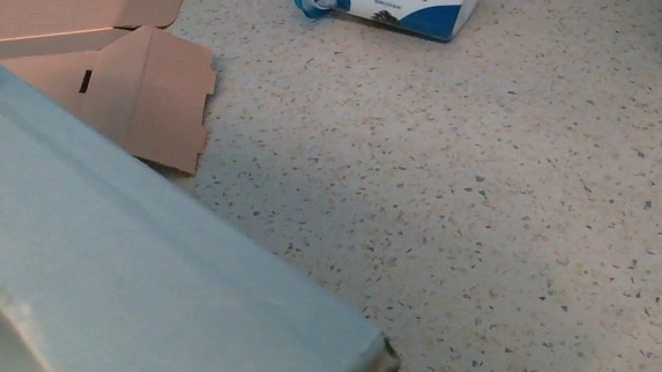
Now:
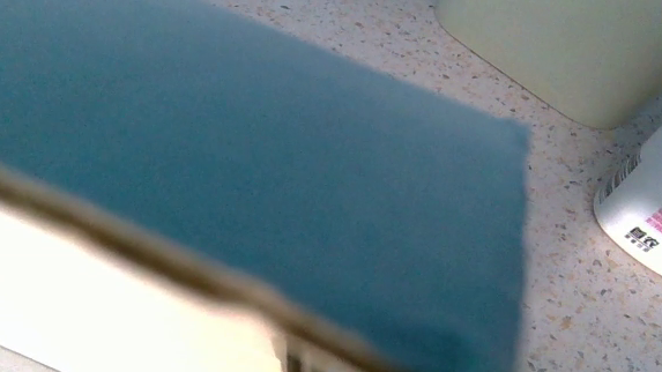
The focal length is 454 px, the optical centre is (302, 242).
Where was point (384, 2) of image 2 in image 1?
[612, 77]
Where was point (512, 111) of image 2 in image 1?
out of view
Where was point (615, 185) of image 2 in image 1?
out of view
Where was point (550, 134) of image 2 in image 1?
out of view
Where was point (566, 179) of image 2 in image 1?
out of view
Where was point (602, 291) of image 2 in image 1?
out of view
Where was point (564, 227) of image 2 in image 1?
out of view
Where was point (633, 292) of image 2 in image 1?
out of view
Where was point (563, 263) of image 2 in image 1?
out of view
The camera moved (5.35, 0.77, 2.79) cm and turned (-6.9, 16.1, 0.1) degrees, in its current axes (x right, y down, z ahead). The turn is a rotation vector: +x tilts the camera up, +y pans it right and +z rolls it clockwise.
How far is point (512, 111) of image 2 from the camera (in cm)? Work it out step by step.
Same point in image 1: out of view, so can't triangulate
Depth by eye ~ 21.8 cm
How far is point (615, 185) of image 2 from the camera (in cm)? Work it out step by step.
Same point in image 1: out of view, so can't triangulate
Depth by eye ~ 17.9 cm
